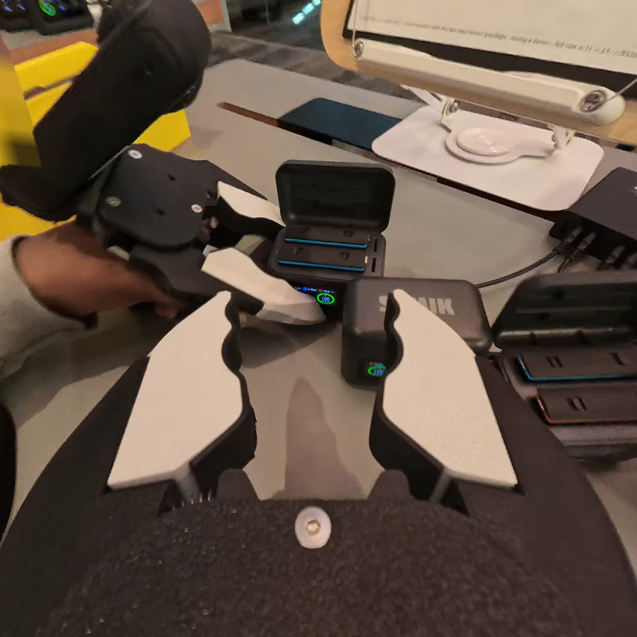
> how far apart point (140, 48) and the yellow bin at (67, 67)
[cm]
38.6
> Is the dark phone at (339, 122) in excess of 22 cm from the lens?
yes
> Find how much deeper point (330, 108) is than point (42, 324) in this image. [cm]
27.4
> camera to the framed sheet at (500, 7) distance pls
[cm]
21.4
